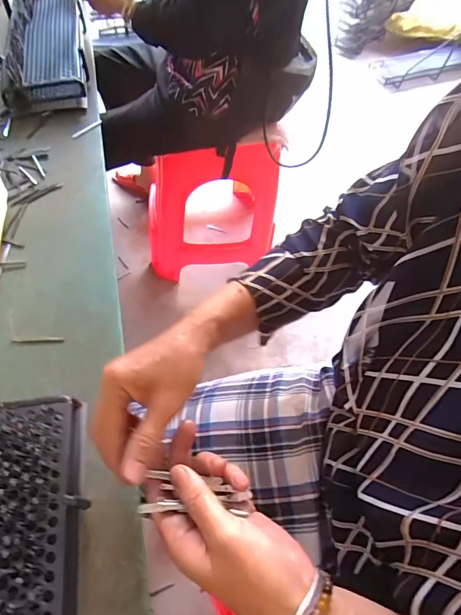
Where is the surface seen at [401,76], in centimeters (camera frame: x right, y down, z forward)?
(85.7, -121.1, 204.8)

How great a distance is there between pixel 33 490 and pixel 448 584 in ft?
0.962

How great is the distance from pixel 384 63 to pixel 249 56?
1.635m

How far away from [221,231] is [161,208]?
0.395 m

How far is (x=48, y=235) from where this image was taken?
1.682 ft

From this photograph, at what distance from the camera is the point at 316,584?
25.2 centimetres

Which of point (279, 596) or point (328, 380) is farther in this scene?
point (328, 380)

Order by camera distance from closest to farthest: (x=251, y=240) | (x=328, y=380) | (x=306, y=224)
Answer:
1. (x=306, y=224)
2. (x=328, y=380)
3. (x=251, y=240)

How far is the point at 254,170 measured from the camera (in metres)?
0.957

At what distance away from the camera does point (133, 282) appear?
1227mm

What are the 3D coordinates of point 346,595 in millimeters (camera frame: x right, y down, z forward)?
(73, 192, 272)

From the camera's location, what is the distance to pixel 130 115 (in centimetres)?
82.0

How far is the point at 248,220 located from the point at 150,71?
579 millimetres

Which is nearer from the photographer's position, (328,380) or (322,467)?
(322,467)

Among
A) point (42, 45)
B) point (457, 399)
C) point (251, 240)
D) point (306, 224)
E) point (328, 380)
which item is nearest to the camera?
point (457, 399)

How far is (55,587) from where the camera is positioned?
26.5 centimetres

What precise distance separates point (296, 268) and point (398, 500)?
196 millimetres

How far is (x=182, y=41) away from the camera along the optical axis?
0.707 m

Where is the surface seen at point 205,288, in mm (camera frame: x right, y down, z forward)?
(-100, -70, 1262)

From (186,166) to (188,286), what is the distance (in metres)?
0.456

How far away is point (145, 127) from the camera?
2.725ft

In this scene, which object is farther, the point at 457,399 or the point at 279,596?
the point at 457,399

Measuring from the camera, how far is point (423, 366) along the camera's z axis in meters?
0.287
